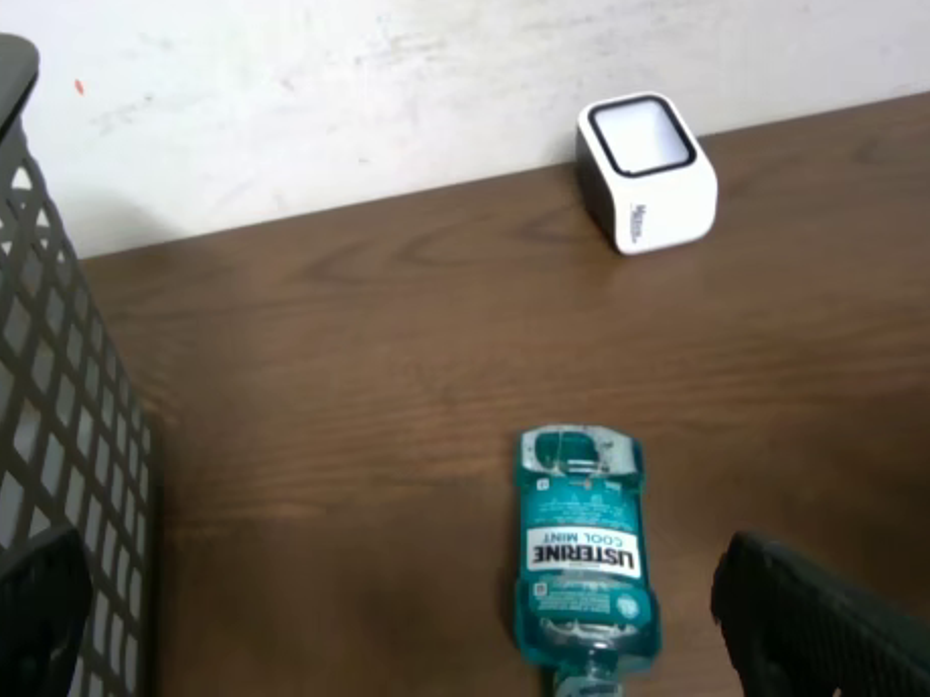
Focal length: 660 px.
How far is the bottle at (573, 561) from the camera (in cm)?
33.5
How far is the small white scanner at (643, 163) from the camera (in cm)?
57.2
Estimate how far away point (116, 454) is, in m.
0.354
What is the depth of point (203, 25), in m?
0.546
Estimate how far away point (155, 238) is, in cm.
67.4
